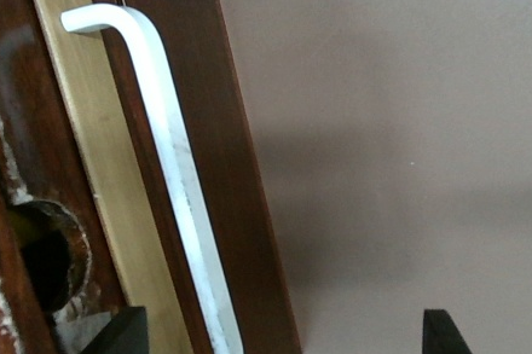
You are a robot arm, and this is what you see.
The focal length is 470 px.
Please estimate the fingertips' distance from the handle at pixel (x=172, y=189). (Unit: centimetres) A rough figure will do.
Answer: 7 centimetres
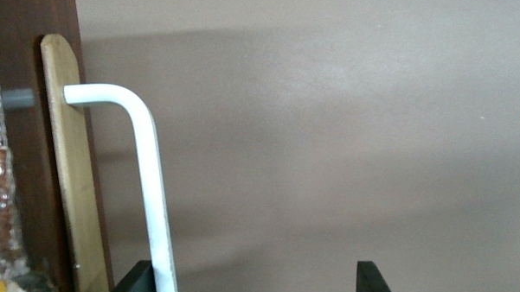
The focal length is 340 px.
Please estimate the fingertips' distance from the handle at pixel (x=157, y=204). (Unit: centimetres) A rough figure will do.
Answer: 6 centimetres
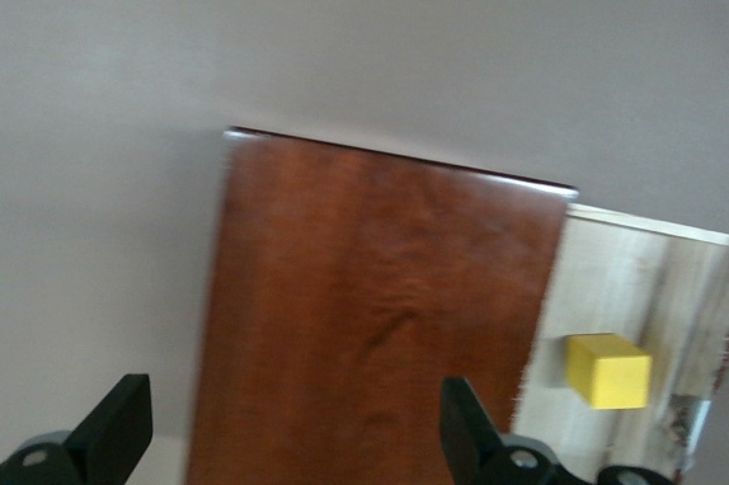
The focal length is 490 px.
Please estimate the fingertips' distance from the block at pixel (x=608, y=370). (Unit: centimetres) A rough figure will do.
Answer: 39 centimetres
